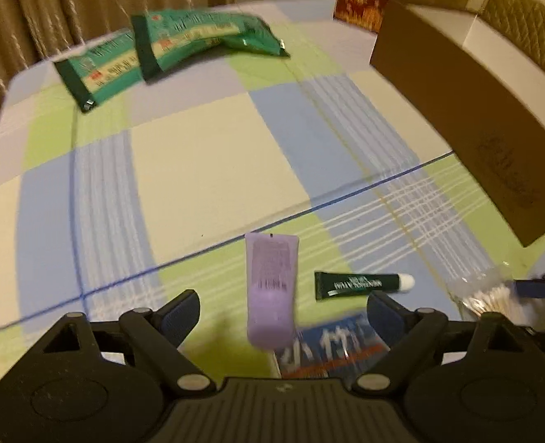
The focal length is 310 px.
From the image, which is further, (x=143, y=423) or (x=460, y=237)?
(x=460, y=237)

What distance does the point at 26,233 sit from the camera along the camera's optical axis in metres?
0.23

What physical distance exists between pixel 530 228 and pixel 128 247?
1.333 feet

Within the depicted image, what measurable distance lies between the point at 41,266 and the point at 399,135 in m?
0.40

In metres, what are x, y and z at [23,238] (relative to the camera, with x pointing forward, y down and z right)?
(0.230, 0.017, -0.247)

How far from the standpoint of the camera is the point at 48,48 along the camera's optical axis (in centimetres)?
86.2

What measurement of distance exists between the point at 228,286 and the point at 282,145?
153 mm

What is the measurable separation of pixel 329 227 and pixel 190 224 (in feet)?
0.39

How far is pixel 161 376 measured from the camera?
2.54 inches

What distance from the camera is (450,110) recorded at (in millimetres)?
305

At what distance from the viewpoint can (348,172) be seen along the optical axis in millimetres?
296

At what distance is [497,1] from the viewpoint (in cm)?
53.9

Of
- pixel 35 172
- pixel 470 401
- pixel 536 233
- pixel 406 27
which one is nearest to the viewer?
pixel 470 401

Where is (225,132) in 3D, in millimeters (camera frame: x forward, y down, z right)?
(310, -92, -49)

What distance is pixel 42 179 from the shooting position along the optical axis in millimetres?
263

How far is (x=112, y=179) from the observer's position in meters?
0.27

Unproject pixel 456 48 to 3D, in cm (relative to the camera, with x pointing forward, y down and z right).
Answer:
(25.4, -19.2, 20.1)

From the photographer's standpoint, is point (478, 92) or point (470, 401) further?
point (478, 92)

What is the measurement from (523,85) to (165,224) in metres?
0.58

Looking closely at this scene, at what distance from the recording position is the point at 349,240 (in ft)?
0.85

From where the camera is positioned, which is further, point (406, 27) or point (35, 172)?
point (406, 27)

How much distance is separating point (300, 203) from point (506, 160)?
0.23 m

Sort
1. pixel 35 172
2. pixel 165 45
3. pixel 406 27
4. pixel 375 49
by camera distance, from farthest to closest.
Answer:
pixel 375 49
pixel 165 45
pixel 406 27
pixel 35 172
